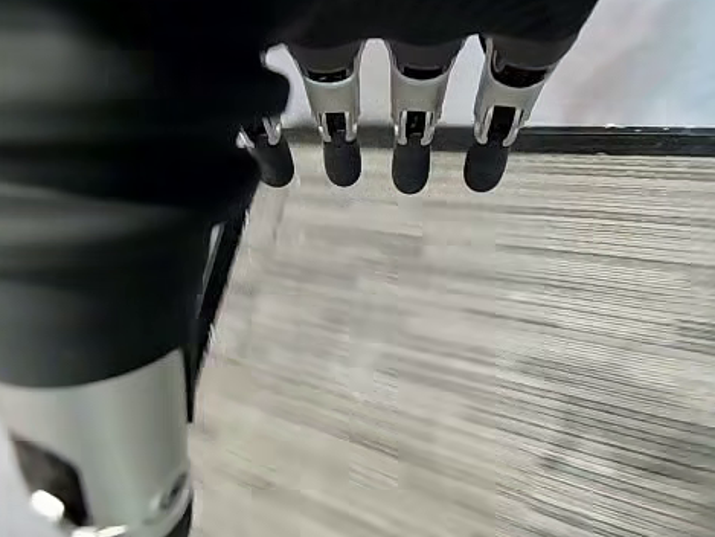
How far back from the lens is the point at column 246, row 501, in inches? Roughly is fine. 26 in
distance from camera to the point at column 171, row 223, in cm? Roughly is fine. 6 cm
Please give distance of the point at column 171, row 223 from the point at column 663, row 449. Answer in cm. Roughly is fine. 57 cm
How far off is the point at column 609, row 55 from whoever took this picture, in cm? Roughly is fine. 48 cm
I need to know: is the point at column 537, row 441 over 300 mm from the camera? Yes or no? yes
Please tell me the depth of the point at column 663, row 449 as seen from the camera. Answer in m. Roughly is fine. 0.48 m
